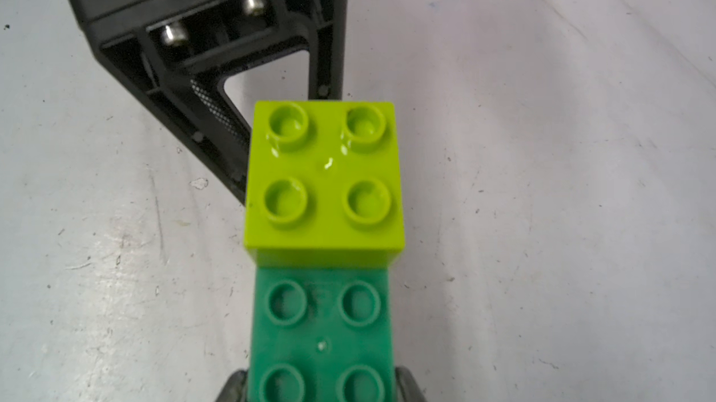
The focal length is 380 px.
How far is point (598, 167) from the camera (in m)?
0.203
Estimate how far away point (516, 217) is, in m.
0.187
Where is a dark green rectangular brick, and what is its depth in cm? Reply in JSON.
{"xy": [323, 345], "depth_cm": 7.7}
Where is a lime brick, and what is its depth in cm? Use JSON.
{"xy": [323, 191], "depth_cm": 7.8}
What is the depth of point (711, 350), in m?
0.171
